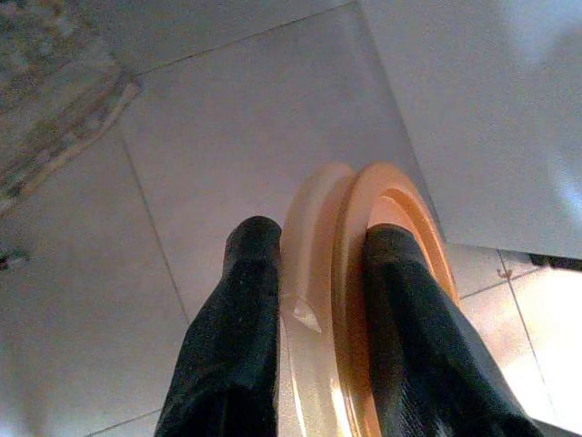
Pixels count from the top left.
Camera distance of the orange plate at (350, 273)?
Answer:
3.3 inches
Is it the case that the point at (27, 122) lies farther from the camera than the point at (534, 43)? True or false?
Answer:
True
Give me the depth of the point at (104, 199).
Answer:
24.5 inches
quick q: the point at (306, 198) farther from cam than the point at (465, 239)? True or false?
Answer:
False
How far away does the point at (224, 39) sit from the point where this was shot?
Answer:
24.9 inches
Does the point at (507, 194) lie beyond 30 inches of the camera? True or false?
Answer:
False
